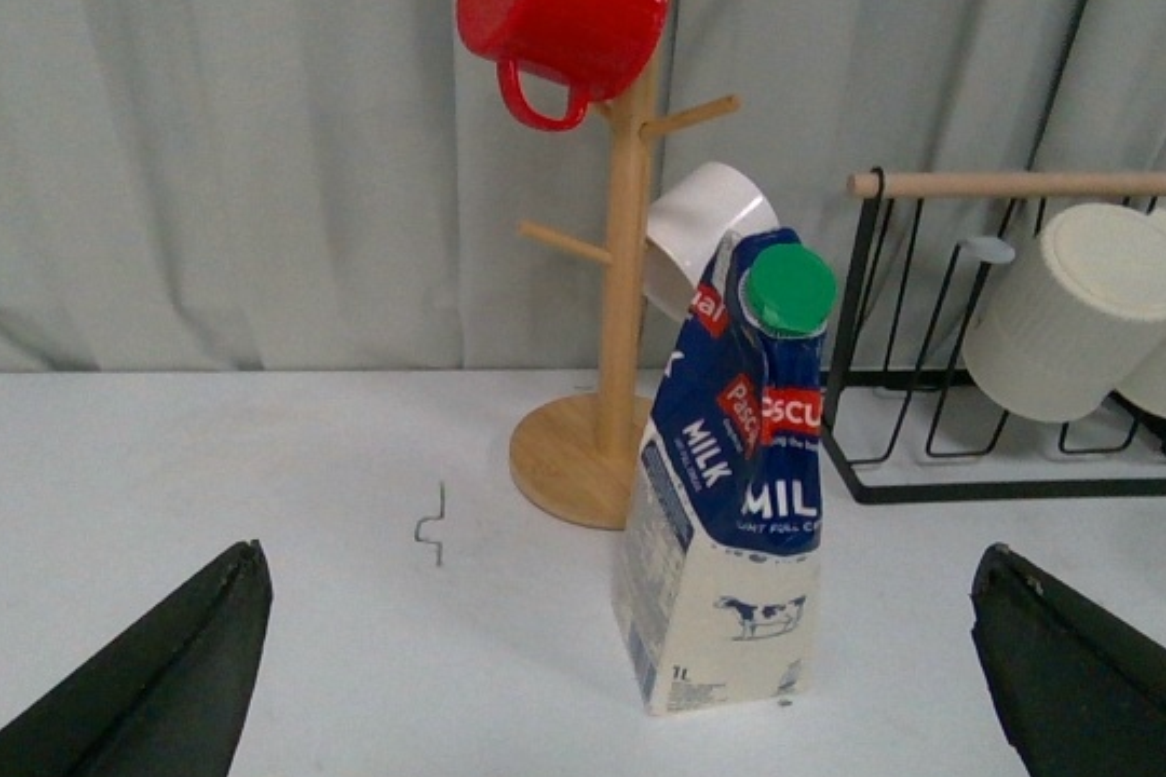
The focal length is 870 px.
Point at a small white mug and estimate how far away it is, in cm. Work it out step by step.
Position in the image: (1095, 292)
Opposite edges: (1023, 253), (1140, 359)
Size in the image = sqrt((1140 - 1023)**2 + (359 - 253)**2) = 158 px
Physical size ~ 7.4 cm
Distance = focal length * physical size / size in the image = 870 * 7.4 / 158 = 40.7 cm
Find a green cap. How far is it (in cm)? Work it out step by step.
Position in the image: (789, 290)
Opposite edges: (743, 289), (836, 289)
Size in the image = 836 - 743 = 93 px
Physical size ~ 3.0 cm
Distance = focal length * physical size / size in the image = 870 * 3.0 / 93 = 28.1 cm
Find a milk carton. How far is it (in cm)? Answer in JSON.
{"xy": [715, 573], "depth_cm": 31.6}
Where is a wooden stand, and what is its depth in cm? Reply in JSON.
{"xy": [573, 454], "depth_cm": 51.4}
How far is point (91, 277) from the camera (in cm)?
55.6
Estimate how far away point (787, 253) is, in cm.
28.7
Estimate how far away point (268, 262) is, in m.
0.55
